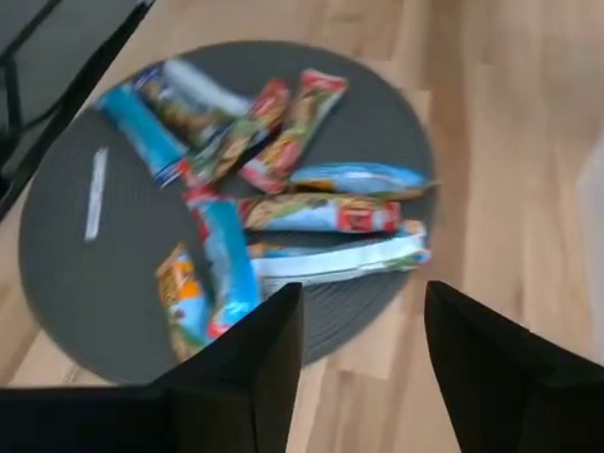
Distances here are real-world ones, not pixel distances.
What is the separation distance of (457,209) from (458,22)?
254mm

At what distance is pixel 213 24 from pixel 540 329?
1.555 feet

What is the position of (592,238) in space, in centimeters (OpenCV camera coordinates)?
(21.4, 0.9, 28.7)

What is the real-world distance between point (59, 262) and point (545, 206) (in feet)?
1.331

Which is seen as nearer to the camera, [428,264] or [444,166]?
[428,264]

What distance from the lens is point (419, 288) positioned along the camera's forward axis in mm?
302

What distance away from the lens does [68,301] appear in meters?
0.329

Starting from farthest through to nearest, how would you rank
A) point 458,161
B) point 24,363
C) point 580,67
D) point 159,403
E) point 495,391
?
point 580,67, point 458,161, point 24,363, point 495,391, point 159,403

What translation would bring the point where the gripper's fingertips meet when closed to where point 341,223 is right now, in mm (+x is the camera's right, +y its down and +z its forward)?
(14, -21, 203)

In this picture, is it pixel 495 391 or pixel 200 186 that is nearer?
pixel 495 391

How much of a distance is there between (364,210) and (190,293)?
0.141 metres

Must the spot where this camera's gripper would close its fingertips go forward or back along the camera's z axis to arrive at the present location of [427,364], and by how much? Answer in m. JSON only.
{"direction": "forward", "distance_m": 0.166}

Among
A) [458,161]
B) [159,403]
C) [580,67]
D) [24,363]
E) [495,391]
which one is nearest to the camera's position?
[159,403]

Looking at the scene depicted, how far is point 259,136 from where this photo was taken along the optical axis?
0.371 metres

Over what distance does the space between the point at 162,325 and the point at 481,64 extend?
1.289ft

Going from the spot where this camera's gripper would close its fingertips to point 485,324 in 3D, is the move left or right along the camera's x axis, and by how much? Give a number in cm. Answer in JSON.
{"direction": "right", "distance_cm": 1.8}

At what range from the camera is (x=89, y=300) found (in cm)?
32.8

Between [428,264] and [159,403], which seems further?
[428,264]

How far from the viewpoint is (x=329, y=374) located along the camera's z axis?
279mm

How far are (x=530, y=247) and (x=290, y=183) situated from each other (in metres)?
0.197

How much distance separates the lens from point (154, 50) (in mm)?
482

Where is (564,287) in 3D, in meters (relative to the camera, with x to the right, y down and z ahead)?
(0.194, 0.045, 0.289)

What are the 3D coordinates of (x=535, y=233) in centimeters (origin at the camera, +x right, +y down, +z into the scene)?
(18.6, 0.6, 31.4)

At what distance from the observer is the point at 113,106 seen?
40.5cm

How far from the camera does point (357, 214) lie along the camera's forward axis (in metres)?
0.311

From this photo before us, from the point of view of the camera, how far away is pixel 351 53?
44.3 centimetres

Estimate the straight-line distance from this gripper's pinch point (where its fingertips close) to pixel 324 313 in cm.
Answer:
19.7
